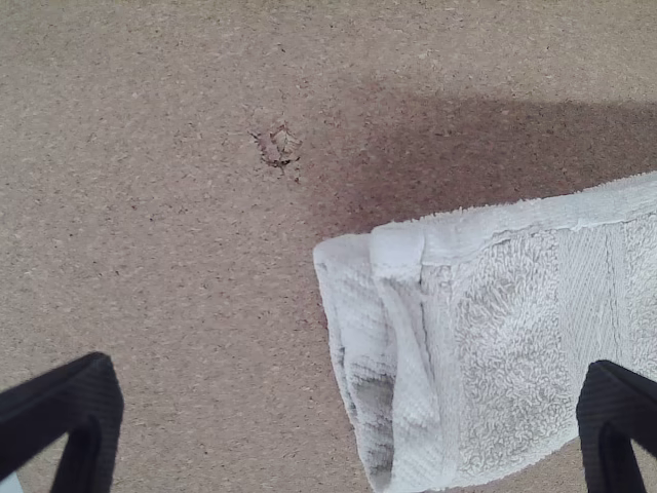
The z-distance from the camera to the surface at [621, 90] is 18.3 centimeters.
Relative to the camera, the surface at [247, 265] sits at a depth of 17.2 centimeters.
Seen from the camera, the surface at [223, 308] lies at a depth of 17.3 centimeters.
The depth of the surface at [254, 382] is 17.8 centimeters.
